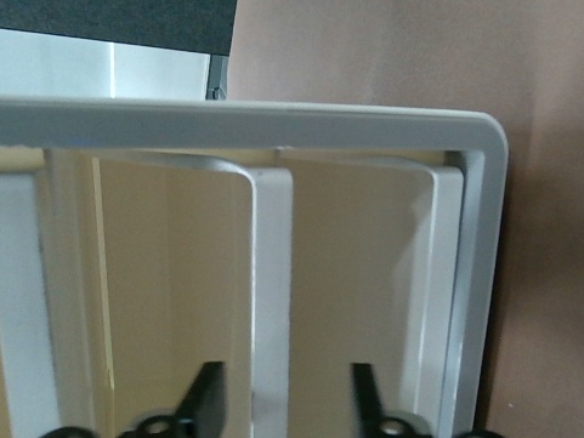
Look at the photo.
[request] Which is the far one, the point at (510, 408) or the point at (568, 326)?
[reply] the point at (510, 408)
[request] What's the range from the camera to the spot at (271, 283) in inches? No need to be exact. Don't use digits.
[reply] six inches
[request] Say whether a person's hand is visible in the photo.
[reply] No, no hand is visible.
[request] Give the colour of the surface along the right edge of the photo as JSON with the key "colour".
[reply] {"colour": "brown"}
[request] If I drew a straight line from the point at (504, 364) to the spot at (271, 283), how long would it be in inches? No need to be exact. Don't use digits.
[reply] four inches
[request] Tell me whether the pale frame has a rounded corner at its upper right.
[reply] Yes, it's rounded.
